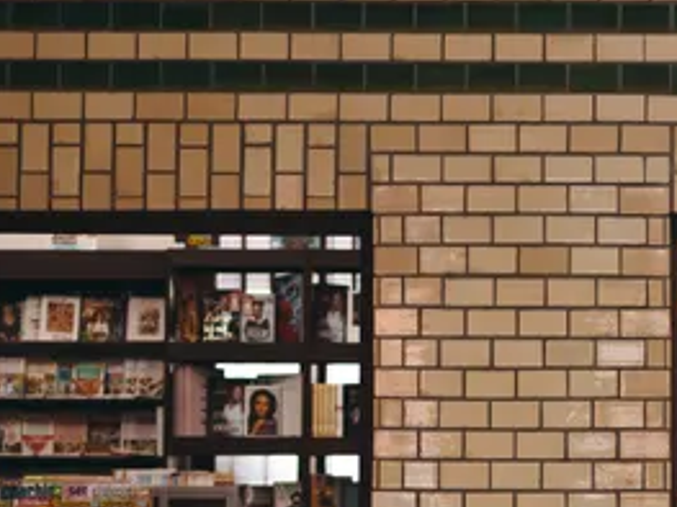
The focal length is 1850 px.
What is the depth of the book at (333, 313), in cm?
1070.3
